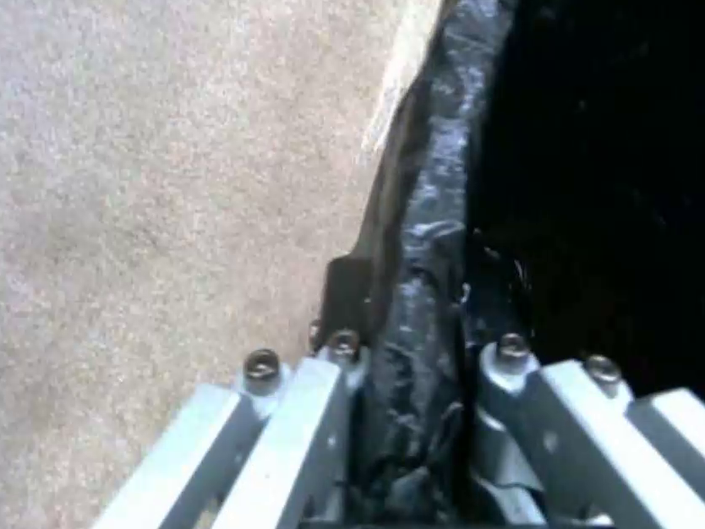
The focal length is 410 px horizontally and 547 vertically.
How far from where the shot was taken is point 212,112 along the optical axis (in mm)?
379

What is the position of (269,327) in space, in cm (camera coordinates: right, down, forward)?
(-6.6, 3.8, 33.5)

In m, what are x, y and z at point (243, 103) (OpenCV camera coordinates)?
(-0.101, -0.113, 0.386)

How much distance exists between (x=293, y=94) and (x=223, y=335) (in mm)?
190

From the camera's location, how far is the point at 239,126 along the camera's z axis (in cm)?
37.5

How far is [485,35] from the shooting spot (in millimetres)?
108

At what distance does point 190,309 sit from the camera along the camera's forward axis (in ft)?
1.07

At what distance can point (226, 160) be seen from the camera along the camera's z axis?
364 mm

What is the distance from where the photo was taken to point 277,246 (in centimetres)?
35.4

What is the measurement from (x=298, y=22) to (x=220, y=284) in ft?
0.72

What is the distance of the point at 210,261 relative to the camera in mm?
336

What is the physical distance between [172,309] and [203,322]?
1.04 inches

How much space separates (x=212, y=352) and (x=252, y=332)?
0.03 m

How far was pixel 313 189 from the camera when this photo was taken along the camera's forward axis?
15.07 inches

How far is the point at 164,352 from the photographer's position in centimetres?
32.3

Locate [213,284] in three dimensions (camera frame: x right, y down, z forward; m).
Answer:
(-0.110, 0.012, 0.331)
